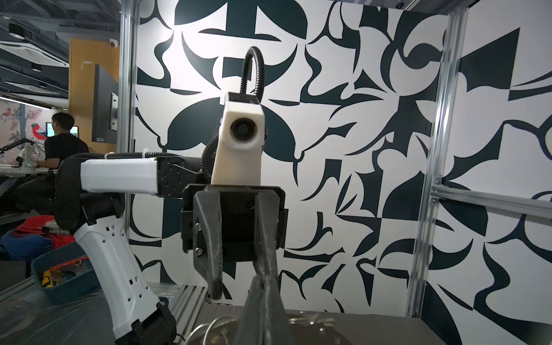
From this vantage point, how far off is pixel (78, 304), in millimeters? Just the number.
546

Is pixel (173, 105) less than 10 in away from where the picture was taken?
No

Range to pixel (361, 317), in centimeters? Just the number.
61.2

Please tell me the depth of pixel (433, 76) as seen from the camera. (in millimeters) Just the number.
640

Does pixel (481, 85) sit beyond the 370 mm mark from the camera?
Yes

